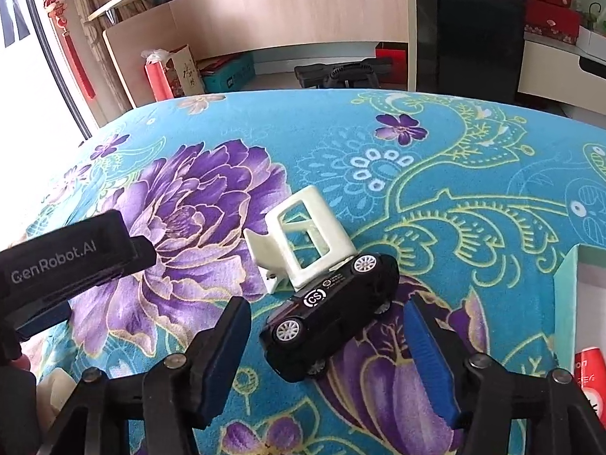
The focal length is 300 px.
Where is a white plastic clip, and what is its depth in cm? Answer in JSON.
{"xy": [272, 254], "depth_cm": 14.6}
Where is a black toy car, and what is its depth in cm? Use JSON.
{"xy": [332, 309], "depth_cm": 12.1}
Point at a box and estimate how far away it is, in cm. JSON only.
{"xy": [174, 77], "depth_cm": 107.0}
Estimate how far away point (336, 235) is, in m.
0.14
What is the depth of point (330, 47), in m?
1.33
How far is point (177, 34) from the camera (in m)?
1.21
